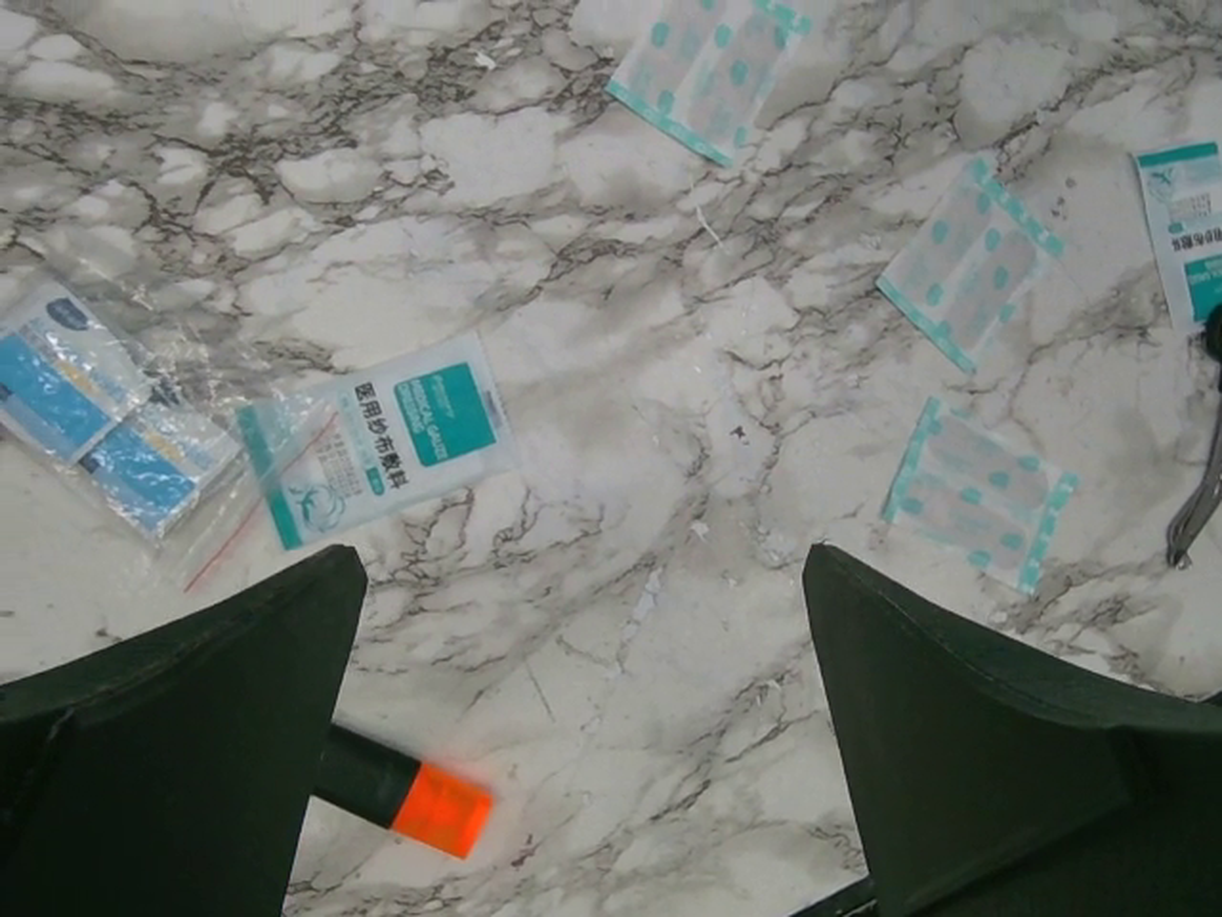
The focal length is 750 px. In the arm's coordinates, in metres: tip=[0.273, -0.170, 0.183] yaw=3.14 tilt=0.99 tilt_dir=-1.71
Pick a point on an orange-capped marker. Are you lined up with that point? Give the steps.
Orange-capped marker: at (436, 807)
Where the gripper would land, going straight down: (521, 554)
Offset right in the picture ~ -0.033 m
Offset up in the picture ~ -0.097 m
Picture right, in the arm's axes = (cos(yaw), sin(yaw)) = (cos(3.14), sin(3.14)) = (-1.000, 0.002)
Picture up, in the arm's axes = (-sin(yaw), cos(yaw)) = (-0.002, -1.000)
Move = offset right * picture right + offset up * picture up = -0.033 * (-1.000, 0.002) + (-0.097) * (-0.002, -1.000) = (0.033, 0.097) m
New position = tip + move = (0.273, -0.170) + (0.033, 0.097) = (0.306, -0.073) m
Length of the move = sqrt(0.033**2 + 0.097**2) = 0.102 m
Lined up (within 0.02 m)? 0.102 >= 0.02, so no
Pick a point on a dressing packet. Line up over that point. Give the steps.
Dressing packet: at (392, 440)
Where the gripper would land, going straight down: (521, 554)
Offset right in the picture ~ -0.053 m
Offset up in the picture ~ 0.046 m
Picture right, in the arm's axes = (cos(yaw), sin(yaw)) = (cos(3.14), sin(3.14)) = (-1.000, 0.002)
Picture up, in the arm's axes = (-sin(yaw), cos(yaw)) = (-0.002, -1.000)
Move = offset right * picture right + offset up * picture up = -0.053 * (-1.000, 0.002) + 0.046 * (-0.002, -1.000) = (0.053, -0.046) m
New position = tip + move = (0.273, -0.170) + (0.053, -0.046) = (0.326, -0.216) m
Length of the move = sqrt(0.053**2 + (-0.046)**2) = 0.070 m
Already lined up (within 0.02 m)? 0.070 >= 0.02, so no
